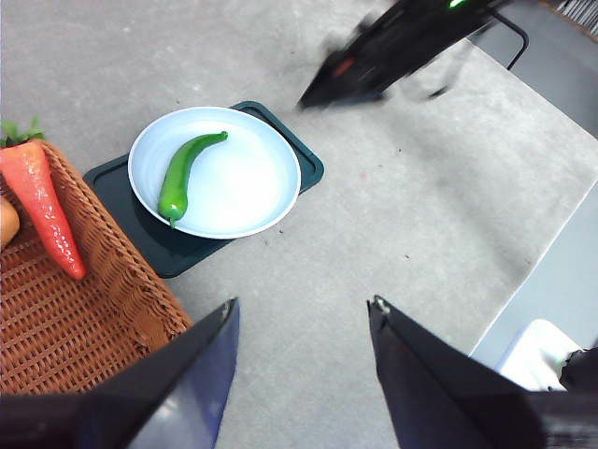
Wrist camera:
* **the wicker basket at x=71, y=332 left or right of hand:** Left
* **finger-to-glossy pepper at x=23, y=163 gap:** 38.2 cm
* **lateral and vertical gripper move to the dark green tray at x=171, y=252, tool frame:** 14.4 cm left, 11.5 cm down
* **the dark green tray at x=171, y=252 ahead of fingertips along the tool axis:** 30.2 cm
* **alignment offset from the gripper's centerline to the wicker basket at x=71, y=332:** 21.2 cm left, 15.5 cm down
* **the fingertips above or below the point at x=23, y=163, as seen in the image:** Below
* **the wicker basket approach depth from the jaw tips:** 21.3 cm
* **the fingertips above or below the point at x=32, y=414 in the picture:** Above
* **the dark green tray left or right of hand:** Left
